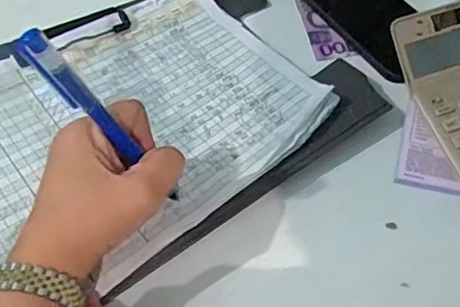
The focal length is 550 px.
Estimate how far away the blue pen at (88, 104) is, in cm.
33.0
